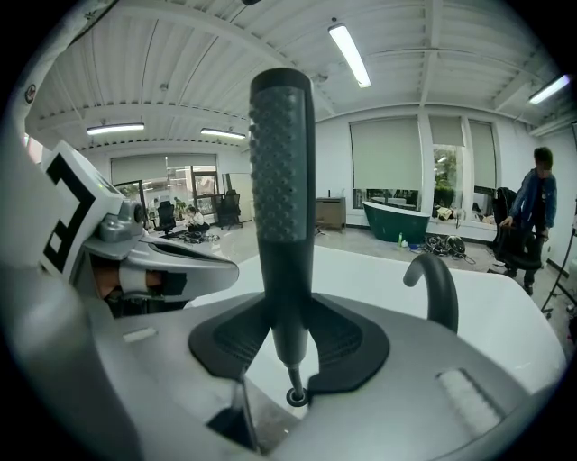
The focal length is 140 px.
I want to know how far pixel (x=354, y=176) is from the camera. Report lengths in cm.

286

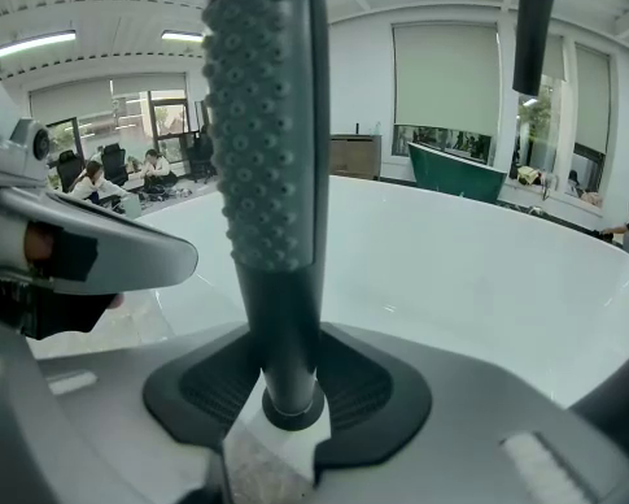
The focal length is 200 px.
I want to know how far pixel (x=153, y=144) is from the camera. Report lengths in cm.

310

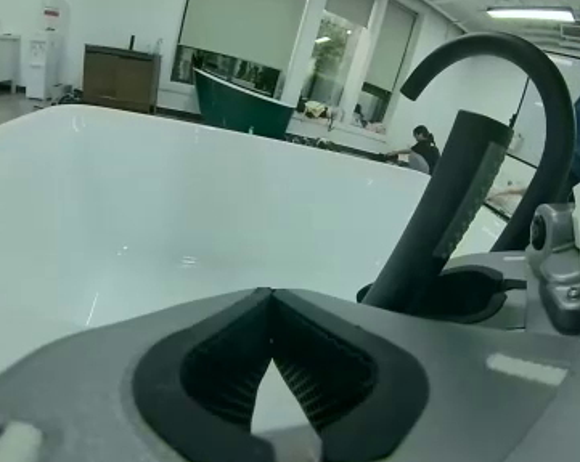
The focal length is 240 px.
I want to know how far the faucet near (x=482, y=45) is from the camera. Report lengths in cm.

15

